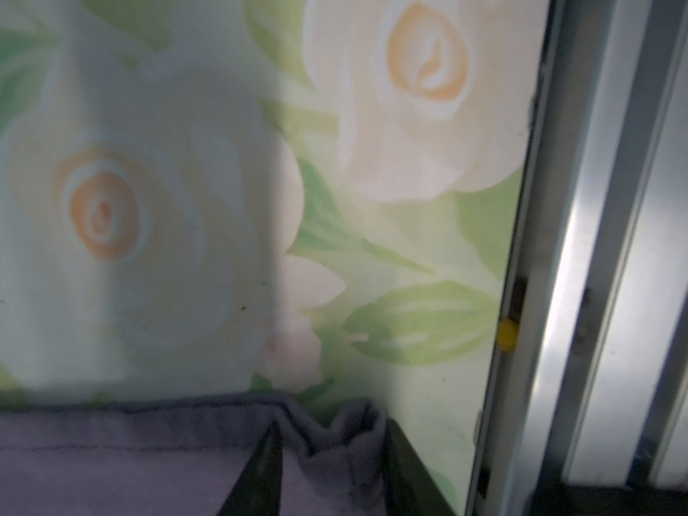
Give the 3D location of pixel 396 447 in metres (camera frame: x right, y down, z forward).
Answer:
(0.014, 0.048, 0.079)

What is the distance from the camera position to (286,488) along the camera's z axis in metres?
0.09

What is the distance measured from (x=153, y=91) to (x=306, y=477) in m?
0.11

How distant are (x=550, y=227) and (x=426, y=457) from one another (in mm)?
80

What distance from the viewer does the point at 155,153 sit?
79 millimetres

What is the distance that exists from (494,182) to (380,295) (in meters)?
0.04

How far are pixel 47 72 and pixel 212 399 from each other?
0.10 m

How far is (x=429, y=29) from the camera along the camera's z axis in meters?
0.08

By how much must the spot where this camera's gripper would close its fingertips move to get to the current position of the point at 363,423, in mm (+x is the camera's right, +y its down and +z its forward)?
(13, -2, 2)

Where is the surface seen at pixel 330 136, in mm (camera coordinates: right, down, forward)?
(-4, -31, 80)

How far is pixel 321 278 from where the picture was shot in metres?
0.09

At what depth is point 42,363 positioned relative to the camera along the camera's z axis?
0.09m

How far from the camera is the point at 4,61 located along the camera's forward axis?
73 mm

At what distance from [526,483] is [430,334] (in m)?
0.06

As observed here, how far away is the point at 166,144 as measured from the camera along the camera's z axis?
3.08 inches

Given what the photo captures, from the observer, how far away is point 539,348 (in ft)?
0.30

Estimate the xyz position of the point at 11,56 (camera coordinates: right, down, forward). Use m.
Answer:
(-0.087, -0.049, 0.072)

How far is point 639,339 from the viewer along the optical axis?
92 millimetres

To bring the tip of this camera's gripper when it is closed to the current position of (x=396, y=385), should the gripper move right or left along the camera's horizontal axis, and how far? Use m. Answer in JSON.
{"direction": "right", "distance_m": 0.023}

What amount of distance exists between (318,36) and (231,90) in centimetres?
2.6

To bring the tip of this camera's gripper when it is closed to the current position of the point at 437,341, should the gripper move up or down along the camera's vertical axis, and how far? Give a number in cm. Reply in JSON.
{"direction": "up", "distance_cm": 2.8}

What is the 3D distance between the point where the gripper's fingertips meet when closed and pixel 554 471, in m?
0.08
